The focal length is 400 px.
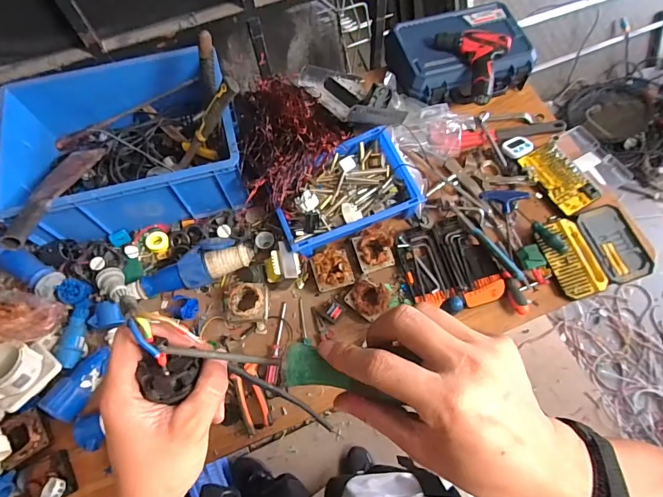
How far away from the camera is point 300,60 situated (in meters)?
1.476

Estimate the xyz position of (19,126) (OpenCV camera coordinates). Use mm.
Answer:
(-720, -280, 971)

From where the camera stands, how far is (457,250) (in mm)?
915

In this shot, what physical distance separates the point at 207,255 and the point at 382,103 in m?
0.564

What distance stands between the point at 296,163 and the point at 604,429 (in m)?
1.508

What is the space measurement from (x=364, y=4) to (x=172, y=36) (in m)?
0.739

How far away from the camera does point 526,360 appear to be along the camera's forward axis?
153.9cm

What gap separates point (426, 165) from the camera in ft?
3.286

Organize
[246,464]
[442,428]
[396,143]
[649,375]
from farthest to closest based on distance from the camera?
[649,375] → [246,464] → [396,143] → [442,428]

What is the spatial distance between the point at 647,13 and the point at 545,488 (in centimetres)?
276.8

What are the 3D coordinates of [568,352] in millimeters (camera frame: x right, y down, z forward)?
(968, 426, 1573)

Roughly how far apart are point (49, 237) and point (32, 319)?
0.222 metres

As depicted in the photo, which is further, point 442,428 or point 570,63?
point 570,63

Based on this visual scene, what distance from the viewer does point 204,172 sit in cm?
84.0

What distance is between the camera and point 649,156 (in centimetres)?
191.3

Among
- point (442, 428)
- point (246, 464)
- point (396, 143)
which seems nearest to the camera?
point (442, 428)

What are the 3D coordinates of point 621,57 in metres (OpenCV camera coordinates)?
(1.553, -1.023, 2.102)

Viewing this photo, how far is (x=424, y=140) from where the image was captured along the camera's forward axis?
1033 mm

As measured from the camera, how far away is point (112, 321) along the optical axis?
862 millimetres

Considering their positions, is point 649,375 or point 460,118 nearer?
point 460,118

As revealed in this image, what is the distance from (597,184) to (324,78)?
2.437ft

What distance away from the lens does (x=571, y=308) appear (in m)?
1.640

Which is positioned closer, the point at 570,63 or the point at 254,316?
the point at 254,316
